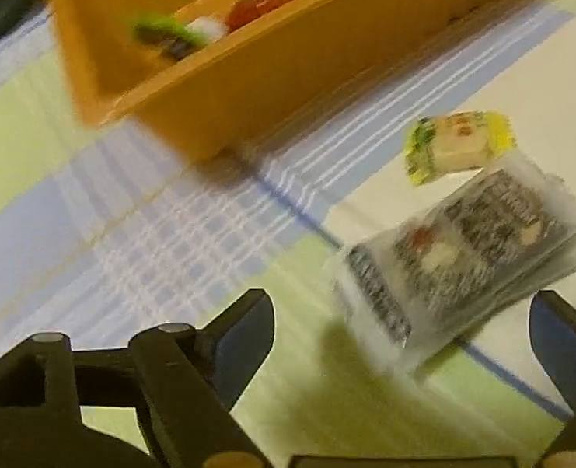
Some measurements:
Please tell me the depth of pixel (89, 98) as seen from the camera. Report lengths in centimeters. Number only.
21
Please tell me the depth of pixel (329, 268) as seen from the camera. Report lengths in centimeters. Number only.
19
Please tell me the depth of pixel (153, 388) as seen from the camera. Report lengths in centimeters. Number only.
9
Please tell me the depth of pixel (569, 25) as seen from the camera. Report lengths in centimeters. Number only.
25
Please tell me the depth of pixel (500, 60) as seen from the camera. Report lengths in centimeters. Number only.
25
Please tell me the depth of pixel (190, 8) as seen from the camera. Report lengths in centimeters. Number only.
37
